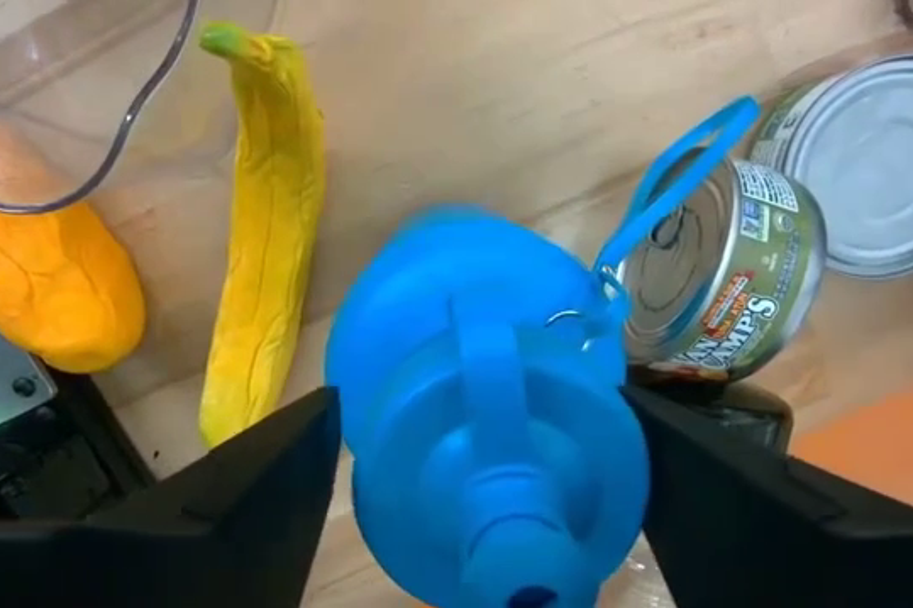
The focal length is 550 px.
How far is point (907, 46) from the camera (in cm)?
23.2
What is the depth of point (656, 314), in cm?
20.5
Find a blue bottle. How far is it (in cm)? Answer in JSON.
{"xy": [476, 354], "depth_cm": 7.5}
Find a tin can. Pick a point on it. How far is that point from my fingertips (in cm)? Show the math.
Where the fingertips would meet: at (480, 405), depth ≈ 11.0 cm
Tin can: at (720, 276), depth ≈ 17.2 cm
Ahead = object depth − fingertip depth = 17.2 − 11.0 = 6.2 cm
Right of the fingertips ≈ 8.2 cm
Down from the fingertips ≈ -2.9 cm
Distance = √(ahead² + right² + down²) = √(6.2² + 8.2² + (-2.9)²) = 10.7 cm
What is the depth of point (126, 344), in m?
0.229
